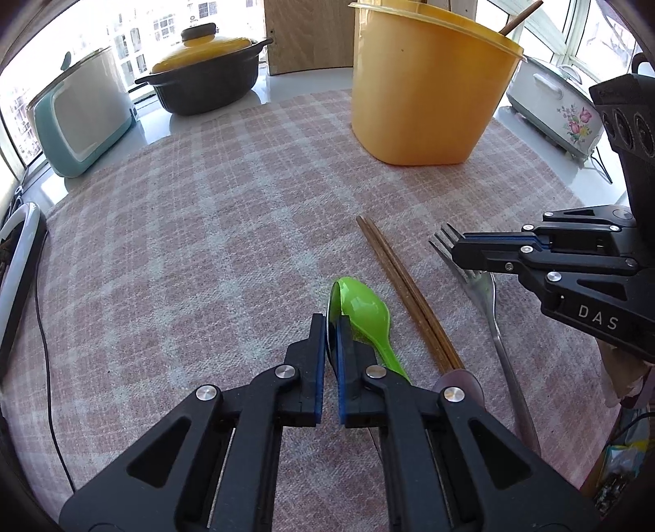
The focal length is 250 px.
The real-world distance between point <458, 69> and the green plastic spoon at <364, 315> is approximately 7 inches.
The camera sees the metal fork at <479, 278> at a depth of 6 inches.
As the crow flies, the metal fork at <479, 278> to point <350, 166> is 5 inches.
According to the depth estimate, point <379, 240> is 6 inches from the camera.
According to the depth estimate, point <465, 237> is 5 inches from the camera.
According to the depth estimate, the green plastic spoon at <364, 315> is 5 inches from the camera.
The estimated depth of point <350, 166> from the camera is 8 inches.
